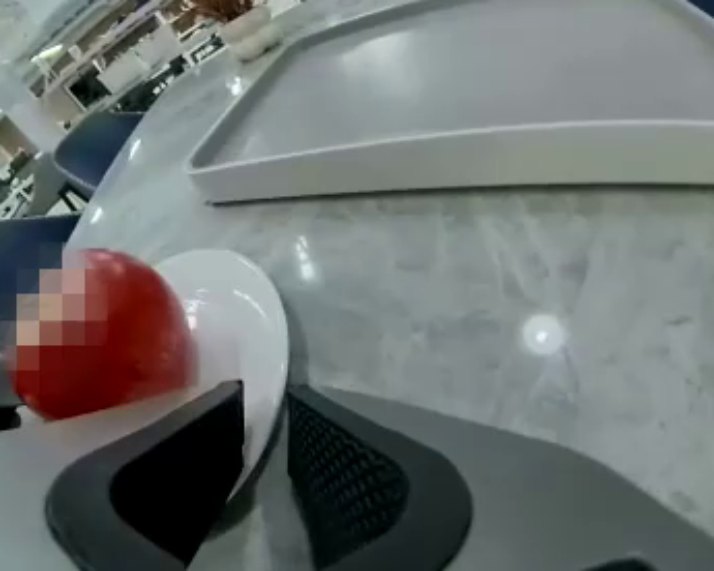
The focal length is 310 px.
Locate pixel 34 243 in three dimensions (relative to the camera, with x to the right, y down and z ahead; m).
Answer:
(-0.476, -0.046, 0.306)

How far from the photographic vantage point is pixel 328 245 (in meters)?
0.161

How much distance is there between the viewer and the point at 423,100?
0.188 metres

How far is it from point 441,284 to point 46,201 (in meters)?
1.964

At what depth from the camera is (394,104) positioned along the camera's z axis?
0.195m

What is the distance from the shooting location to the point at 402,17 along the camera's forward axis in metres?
0.266

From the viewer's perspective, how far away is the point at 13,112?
126.7 cm

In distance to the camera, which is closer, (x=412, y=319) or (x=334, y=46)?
(x=412, y=319)

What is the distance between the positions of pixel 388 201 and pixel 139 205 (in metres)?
0.264

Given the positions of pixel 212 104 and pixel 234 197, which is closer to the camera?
pixel 234 197

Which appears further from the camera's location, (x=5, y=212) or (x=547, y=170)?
(x=5, y=212)

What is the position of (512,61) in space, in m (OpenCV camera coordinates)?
(0.115, -0.143, 0.181)

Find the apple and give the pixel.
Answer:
(104, 332)

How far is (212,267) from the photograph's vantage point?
0.159 m

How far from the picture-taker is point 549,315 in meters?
0.113

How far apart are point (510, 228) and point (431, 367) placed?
0.068 meters

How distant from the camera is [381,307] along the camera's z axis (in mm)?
135

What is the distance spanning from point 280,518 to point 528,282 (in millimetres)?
124
